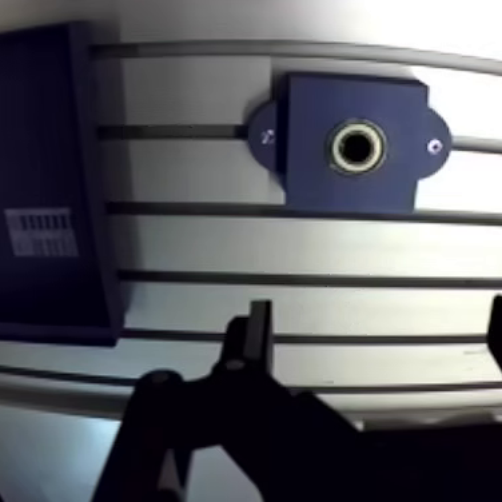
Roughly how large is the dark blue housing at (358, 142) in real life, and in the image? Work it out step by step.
True size: about 12.1 cm
Edge pixels: (245, 138), (452, 146)
Size in the image = sqrt((452 - 245)^2 + (146 - 138)^2) = 207 px
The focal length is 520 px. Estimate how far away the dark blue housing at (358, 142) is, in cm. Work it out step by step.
Distance = focal length * true size / size in the image = 520 * 12.1 / 207 = 30.4 cm
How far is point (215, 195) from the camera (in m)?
0.31
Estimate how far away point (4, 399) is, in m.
0.39
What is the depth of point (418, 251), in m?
0.33
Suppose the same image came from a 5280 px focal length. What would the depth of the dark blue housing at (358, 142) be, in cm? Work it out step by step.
Distance = focal length * true size / size in the image = 5280 * 12.1 / 207 = 308.6 cm
